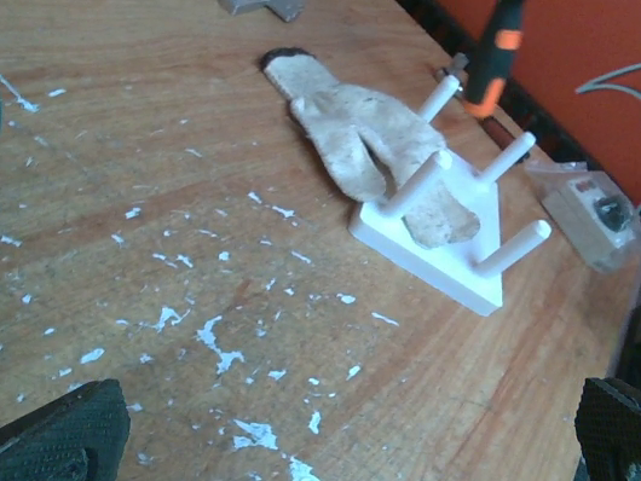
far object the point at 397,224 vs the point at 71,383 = The point at 397,224
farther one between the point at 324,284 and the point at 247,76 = The point at 247,76
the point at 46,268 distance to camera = 0.201 metres
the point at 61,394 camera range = 0.177 metres
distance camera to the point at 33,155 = 0.230 metres
